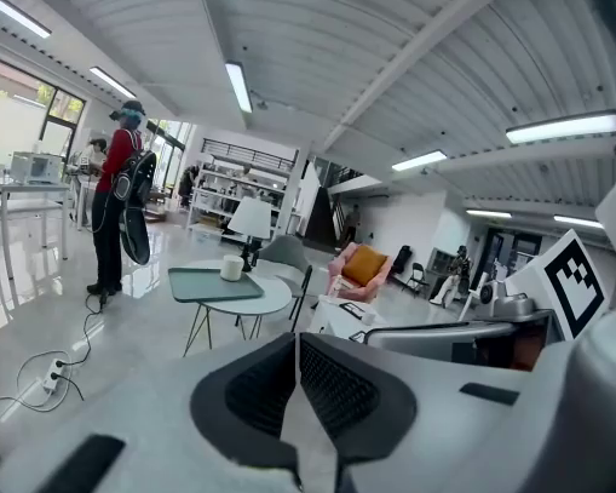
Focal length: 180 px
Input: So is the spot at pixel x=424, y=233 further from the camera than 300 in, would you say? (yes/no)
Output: no
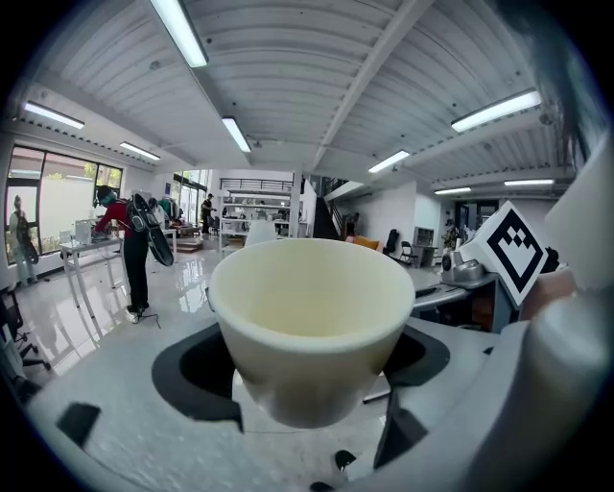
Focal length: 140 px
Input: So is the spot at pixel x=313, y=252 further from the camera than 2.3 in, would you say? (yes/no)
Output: yes
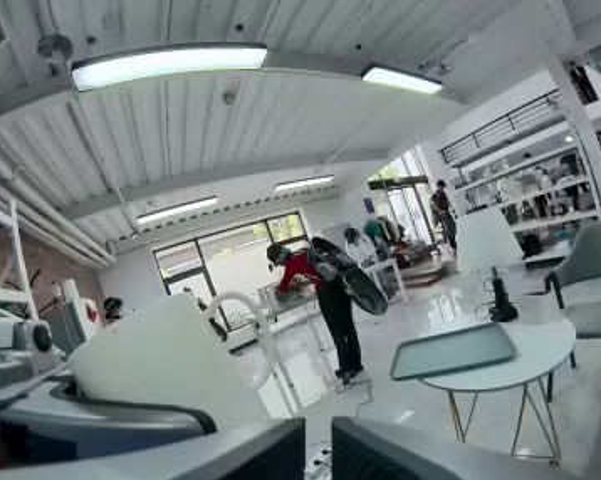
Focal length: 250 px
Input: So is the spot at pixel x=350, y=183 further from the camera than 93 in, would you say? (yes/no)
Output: yes
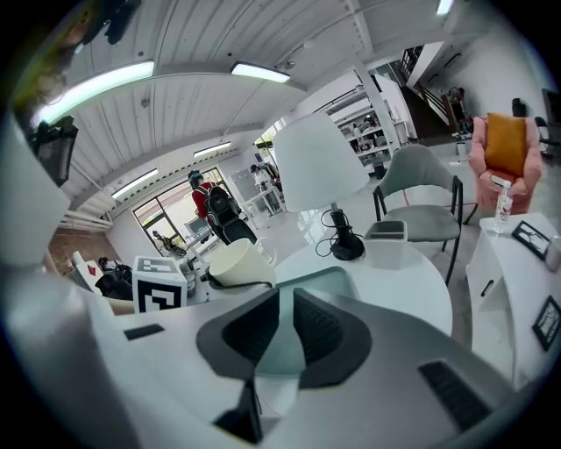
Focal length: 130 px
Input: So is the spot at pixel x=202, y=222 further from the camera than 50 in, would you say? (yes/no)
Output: yes
